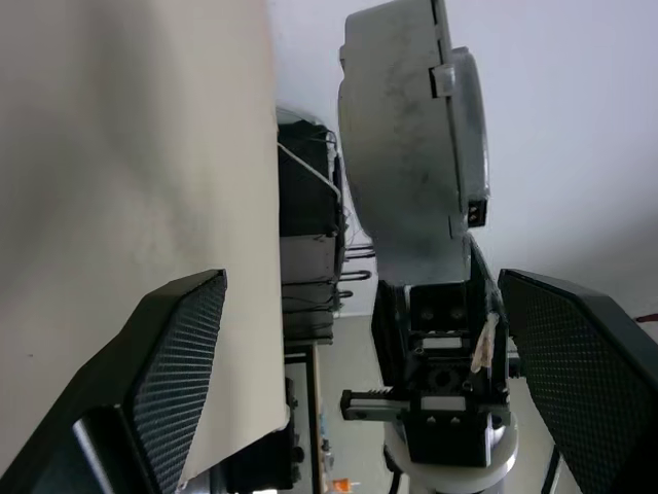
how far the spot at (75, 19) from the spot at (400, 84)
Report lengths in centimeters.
14 centimeters
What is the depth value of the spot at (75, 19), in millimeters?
155 millimeters
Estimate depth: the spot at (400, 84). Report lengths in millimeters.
95 millimeters
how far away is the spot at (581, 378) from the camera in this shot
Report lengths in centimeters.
7 centimeters
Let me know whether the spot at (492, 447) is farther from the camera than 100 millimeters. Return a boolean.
true
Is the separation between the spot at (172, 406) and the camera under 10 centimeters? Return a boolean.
true
